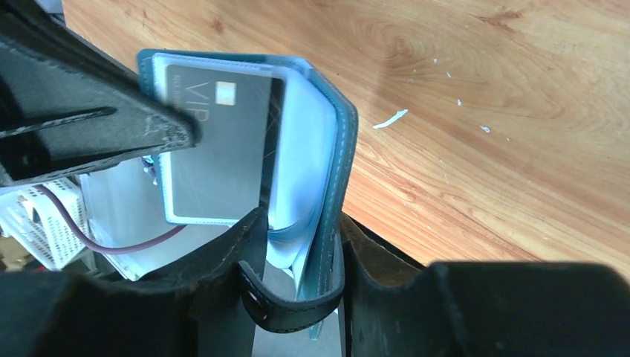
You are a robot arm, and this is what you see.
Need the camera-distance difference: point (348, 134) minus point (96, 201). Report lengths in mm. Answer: -613 mm
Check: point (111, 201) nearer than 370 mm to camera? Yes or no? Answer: no
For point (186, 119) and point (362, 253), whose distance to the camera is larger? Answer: point (186, 119)
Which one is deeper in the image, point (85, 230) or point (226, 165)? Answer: point (85, 230)
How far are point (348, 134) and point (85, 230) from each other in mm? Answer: 935 mm
